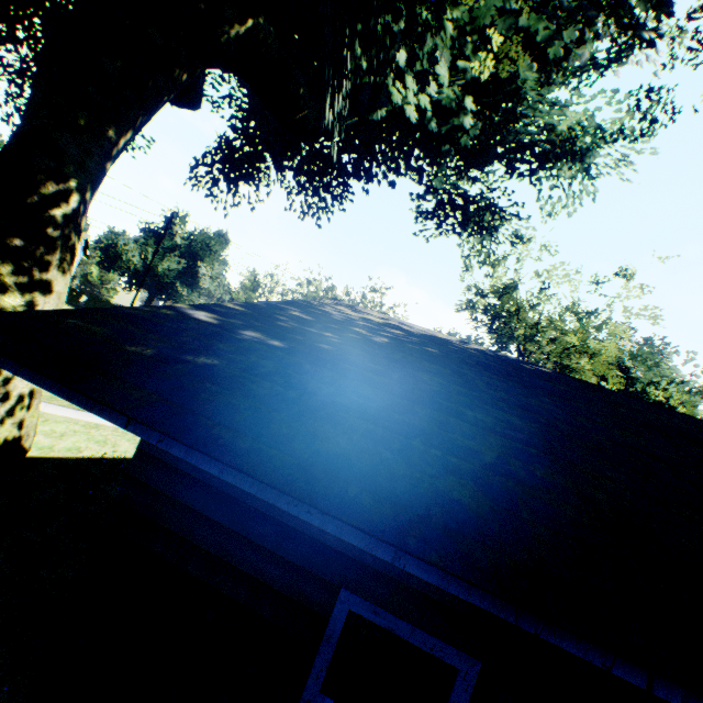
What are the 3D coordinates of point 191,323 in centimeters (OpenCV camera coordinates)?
(-150, -26, 331)

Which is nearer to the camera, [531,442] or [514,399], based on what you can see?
[531,442]

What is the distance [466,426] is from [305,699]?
7.47 ft

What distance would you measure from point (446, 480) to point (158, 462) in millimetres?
2476

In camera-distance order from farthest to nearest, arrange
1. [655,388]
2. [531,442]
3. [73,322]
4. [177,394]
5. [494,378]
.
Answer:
[655,388]
[494,378]
[531,442]
[73,322]
[177,394]

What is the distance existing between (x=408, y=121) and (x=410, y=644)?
1763 centimetres

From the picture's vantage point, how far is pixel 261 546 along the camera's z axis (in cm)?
277

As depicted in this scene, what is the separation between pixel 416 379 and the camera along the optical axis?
369cm

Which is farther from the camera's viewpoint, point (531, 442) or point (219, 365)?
point (531, 442)

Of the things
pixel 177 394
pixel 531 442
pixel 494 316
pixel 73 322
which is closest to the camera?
pixel 177 394

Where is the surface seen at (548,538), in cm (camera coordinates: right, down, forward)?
(94, 89, 167)

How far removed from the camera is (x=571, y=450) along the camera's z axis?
9.66ft

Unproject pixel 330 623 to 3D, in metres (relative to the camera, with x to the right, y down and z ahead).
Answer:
(-0.16, 1.99, 2.57)

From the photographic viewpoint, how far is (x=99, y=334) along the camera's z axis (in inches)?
96.5

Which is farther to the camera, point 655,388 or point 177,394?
point 655,388

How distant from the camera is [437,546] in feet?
4.61

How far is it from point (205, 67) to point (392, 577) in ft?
47.2

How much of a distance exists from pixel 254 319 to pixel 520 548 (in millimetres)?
3489

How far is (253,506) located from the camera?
111 inches

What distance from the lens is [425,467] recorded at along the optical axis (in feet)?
6.50

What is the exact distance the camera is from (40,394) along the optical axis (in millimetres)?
9391

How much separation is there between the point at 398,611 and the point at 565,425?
2434 millimetres

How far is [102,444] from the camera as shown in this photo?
1211cm
